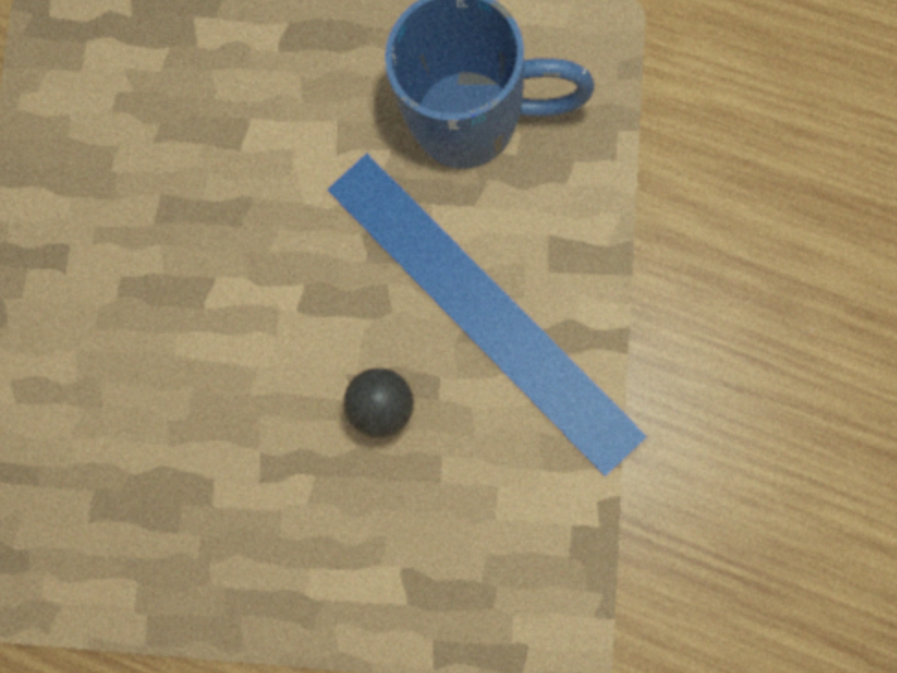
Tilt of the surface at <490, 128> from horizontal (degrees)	88
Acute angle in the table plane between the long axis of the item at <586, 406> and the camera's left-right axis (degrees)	47
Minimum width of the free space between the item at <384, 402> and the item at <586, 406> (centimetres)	4.7
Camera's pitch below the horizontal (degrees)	76
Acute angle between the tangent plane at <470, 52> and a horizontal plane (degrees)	84
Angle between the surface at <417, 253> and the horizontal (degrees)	0
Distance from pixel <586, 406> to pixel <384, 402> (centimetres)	11.6
